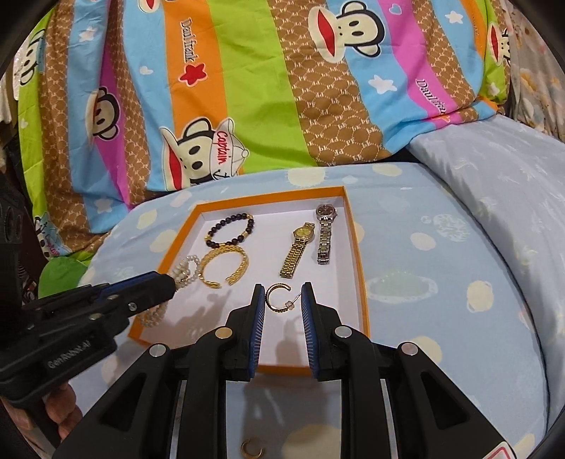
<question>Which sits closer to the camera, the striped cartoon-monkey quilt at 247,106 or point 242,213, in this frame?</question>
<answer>point 242,213</answer>
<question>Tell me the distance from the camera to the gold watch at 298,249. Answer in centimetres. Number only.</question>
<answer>23.3</answer>
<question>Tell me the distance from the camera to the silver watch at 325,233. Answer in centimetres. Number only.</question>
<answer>23.6</answer>
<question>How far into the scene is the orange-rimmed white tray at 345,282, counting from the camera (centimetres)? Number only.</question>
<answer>19.3</answer>
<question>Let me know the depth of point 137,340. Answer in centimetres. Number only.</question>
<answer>15.0</answer>
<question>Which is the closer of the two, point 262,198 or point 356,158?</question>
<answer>point 262,198</answer>
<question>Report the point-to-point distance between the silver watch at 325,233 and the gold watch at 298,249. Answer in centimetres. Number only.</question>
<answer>3.4</answer>
